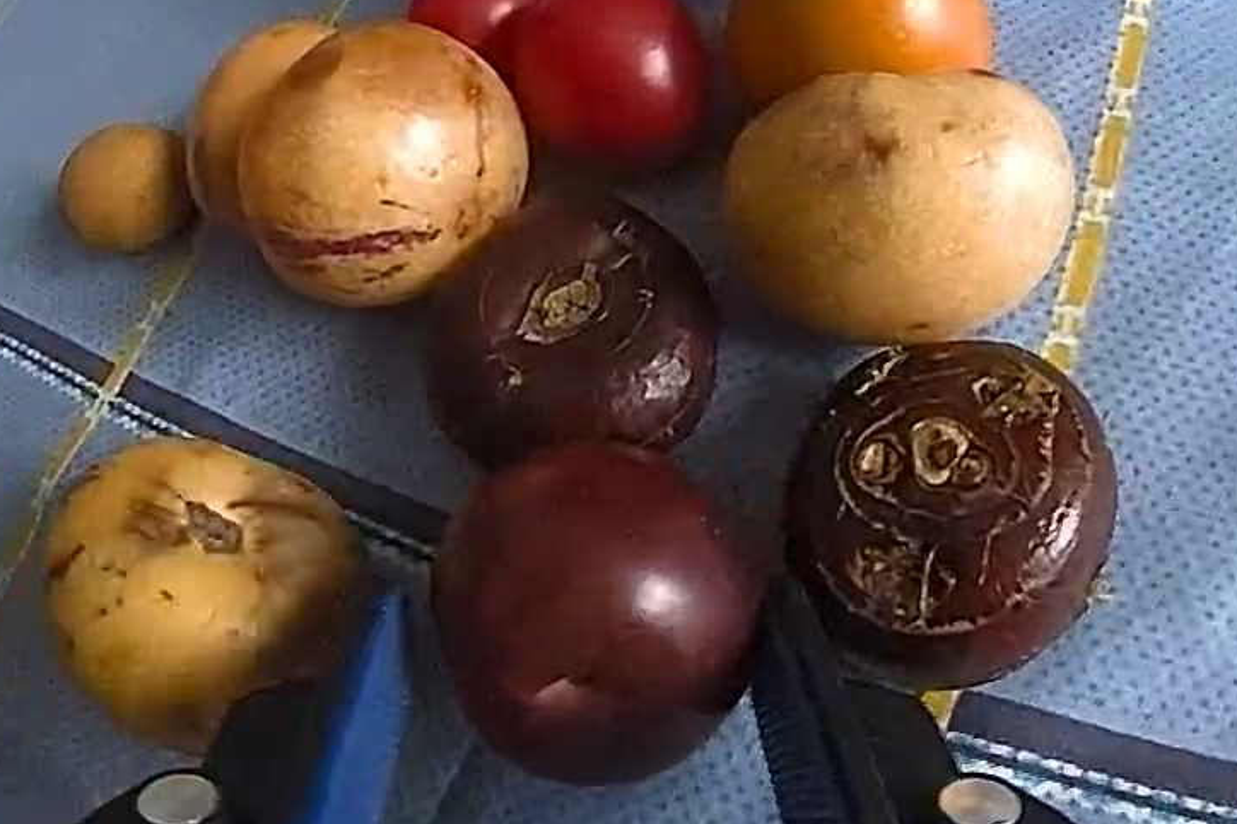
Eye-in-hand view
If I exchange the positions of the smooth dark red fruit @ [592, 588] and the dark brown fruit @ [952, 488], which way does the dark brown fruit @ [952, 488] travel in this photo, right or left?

left

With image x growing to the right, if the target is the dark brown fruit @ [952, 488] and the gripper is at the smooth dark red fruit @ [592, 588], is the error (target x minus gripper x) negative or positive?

positive

